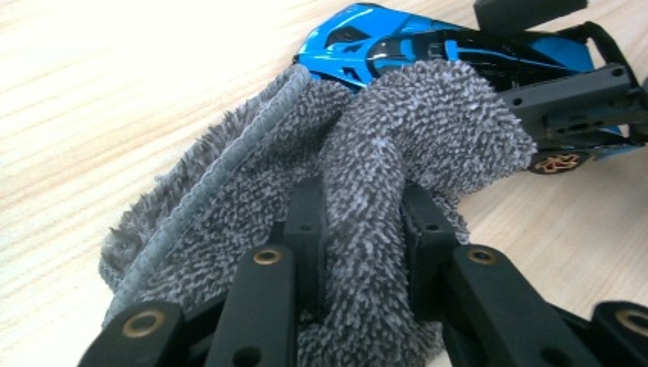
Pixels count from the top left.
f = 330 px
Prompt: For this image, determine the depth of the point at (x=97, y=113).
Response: 135 millimeters, roughly.

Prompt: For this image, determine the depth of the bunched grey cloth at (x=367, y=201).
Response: 70 millimeters, roughly.

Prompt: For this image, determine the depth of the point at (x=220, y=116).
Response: 143 millimeters, roughly.

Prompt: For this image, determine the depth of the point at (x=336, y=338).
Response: 63 millimeters, roughly.

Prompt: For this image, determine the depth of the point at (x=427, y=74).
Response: 87 millimeters, roughly.

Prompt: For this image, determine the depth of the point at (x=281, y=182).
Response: 90 millimeters, roughly.

